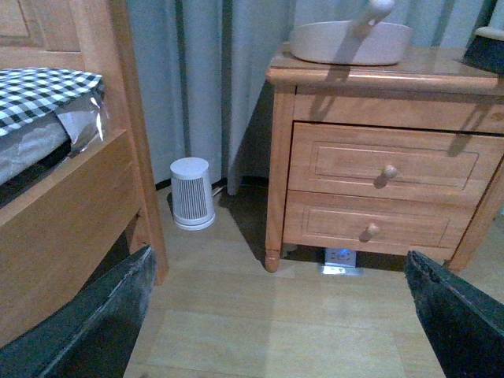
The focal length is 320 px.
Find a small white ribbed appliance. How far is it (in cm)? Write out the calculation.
Location: (192, 194)
Edges: (187, 158), (195, 230)
Size in pixels = sqrt((195 - 187)**2 + (230 - 158)**2) = 72 px
True size ~ 22.1 cm
Depth = focal length * true size / size in pixels = 320 * 22.1 / 72 = 98.2 cm
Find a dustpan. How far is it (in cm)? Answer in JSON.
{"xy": [350, 41], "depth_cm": 52.2}
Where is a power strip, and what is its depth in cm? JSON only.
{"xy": [340, 259], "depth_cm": 78.6}
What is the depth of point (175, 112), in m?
0.941
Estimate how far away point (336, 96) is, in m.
0.546
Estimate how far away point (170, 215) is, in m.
1.018
